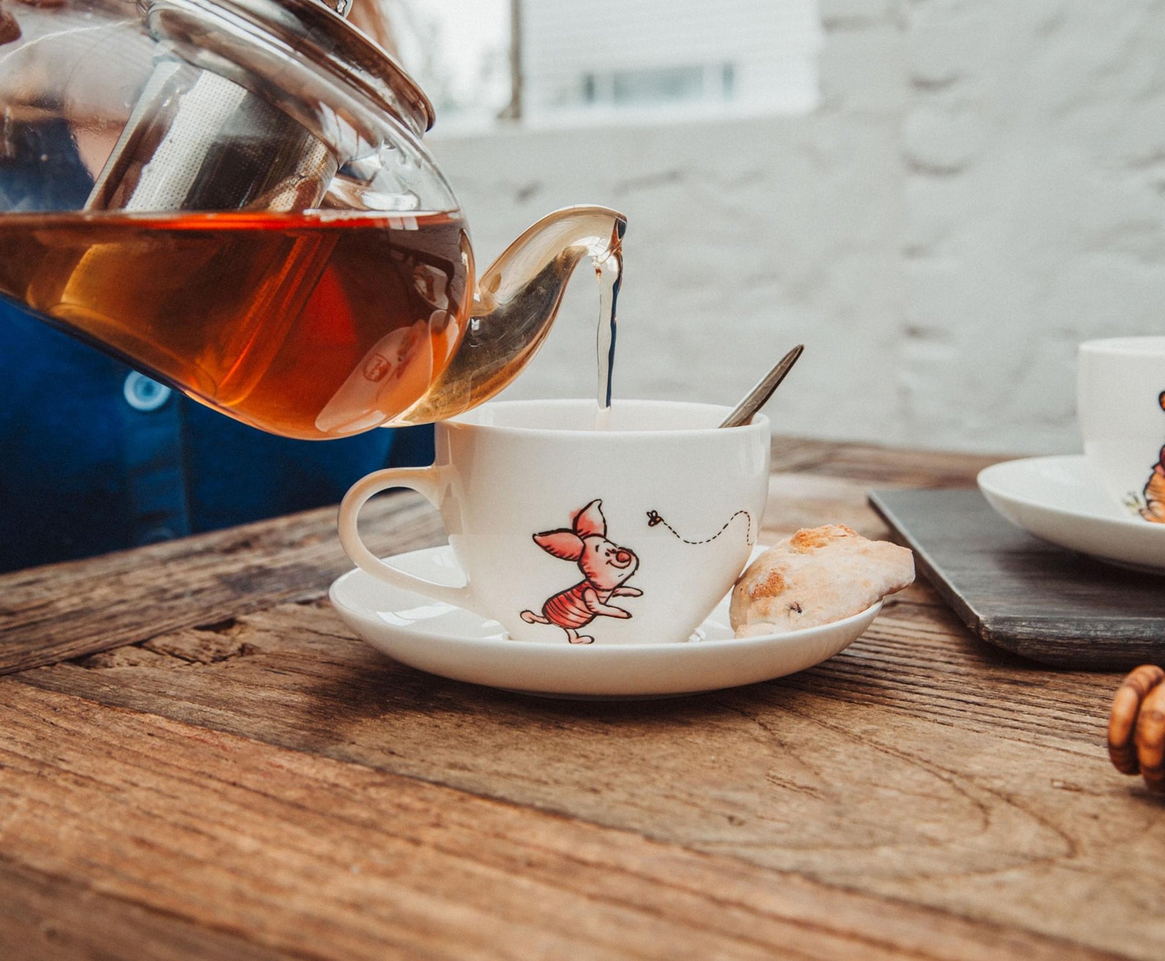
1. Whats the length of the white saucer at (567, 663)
~12 centimetres
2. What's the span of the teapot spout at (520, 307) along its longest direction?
~8 centimetres
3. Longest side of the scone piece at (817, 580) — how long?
~5 centimetres
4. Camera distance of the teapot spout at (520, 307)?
~47 centimetres
